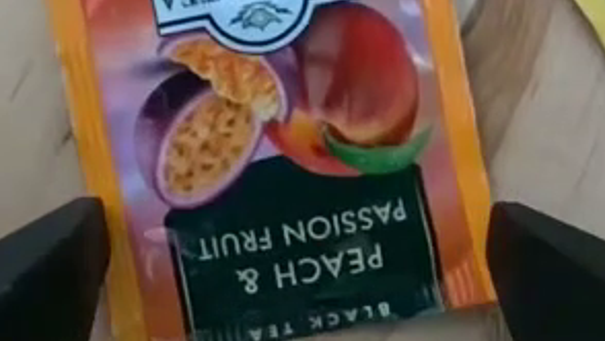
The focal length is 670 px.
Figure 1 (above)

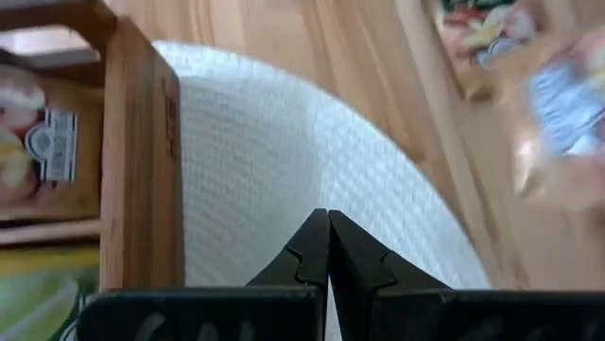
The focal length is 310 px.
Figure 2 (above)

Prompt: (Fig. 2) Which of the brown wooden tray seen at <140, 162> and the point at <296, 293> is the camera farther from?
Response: the brown wooden tray seen at <140, 162>

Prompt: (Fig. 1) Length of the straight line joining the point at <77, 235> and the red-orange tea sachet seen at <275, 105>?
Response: 37 millimeters

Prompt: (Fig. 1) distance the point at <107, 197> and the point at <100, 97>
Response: 16 millimeters

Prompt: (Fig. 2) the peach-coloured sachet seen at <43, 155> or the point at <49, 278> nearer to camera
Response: the point at <49, 278>

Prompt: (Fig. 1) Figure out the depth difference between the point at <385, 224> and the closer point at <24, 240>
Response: 26 millimeters

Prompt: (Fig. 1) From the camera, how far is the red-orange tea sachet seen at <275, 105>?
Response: 106 millimeters

